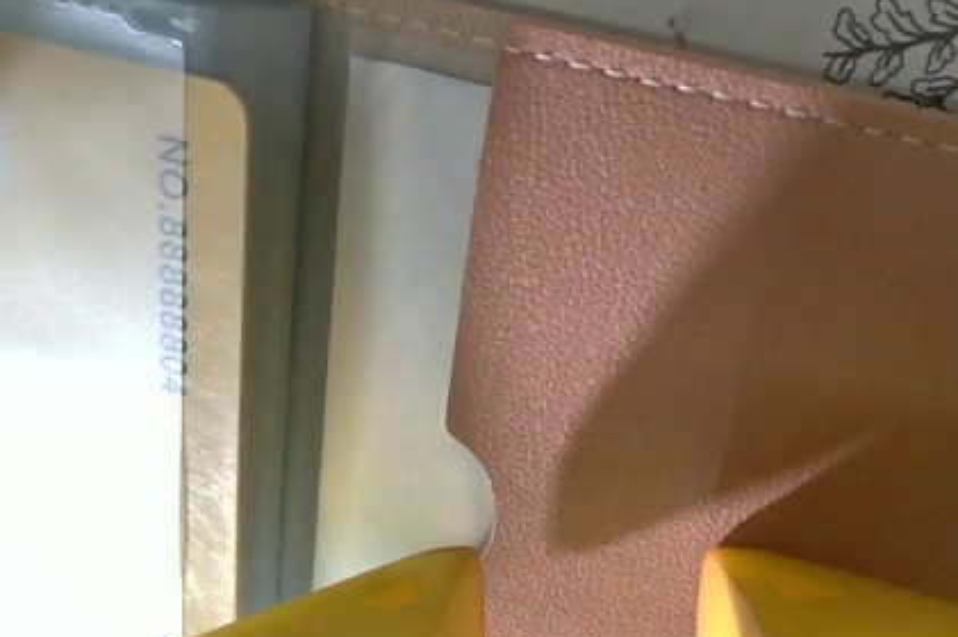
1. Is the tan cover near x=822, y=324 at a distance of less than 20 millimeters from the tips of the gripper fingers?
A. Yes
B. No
B. No
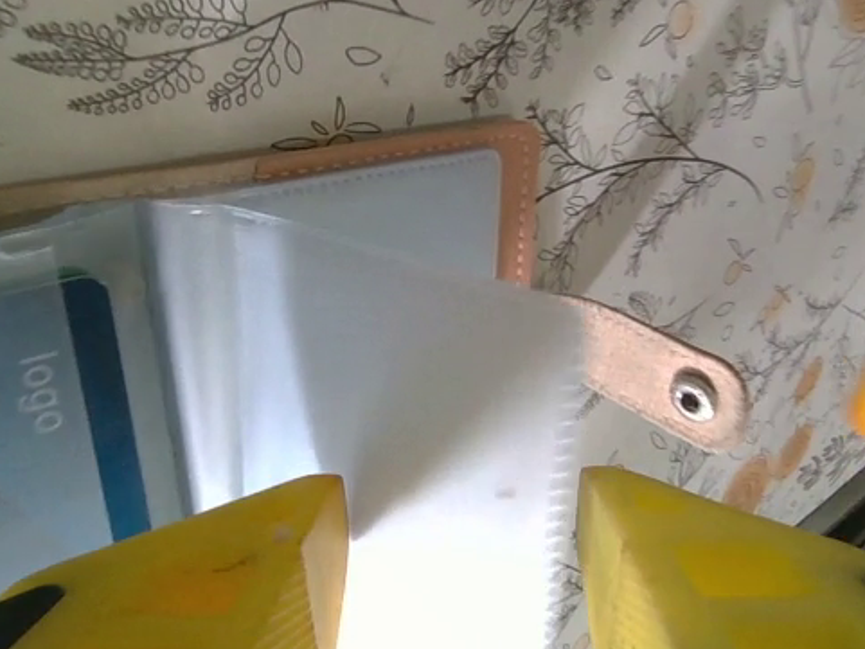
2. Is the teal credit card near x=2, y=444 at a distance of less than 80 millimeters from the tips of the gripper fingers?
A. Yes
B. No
A. Yes
